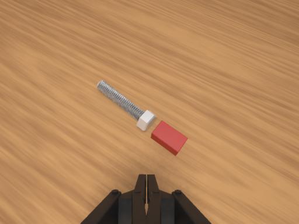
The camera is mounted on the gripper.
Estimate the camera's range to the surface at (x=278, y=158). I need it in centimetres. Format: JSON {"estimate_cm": 28.9}
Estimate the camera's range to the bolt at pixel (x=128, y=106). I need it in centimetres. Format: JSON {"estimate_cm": 29.2}
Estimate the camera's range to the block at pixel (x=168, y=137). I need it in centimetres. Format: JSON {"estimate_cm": 27.0}
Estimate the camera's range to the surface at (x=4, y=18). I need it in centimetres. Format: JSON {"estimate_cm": 41.1}
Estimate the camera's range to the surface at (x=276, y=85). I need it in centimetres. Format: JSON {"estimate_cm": 35.9}
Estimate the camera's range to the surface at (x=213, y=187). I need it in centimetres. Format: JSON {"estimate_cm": 26.4}
